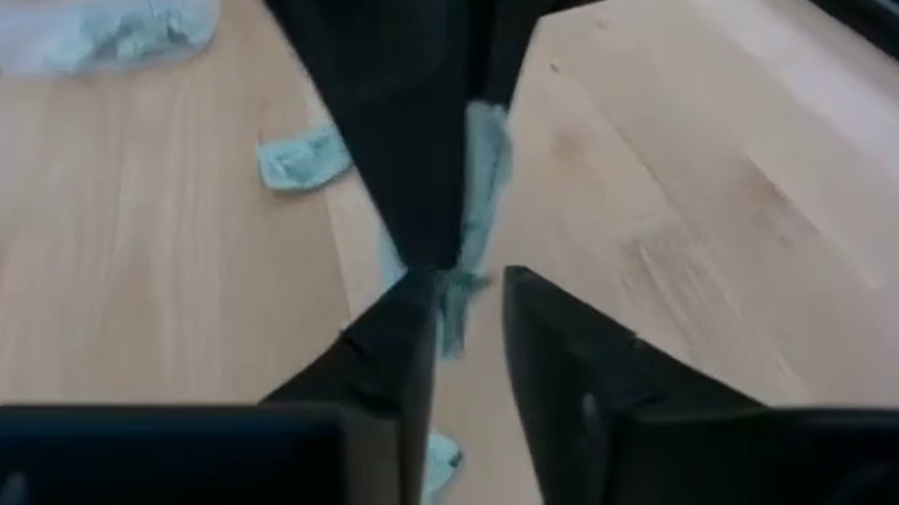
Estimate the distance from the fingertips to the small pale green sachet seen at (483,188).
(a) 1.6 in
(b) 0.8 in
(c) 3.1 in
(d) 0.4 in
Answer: b
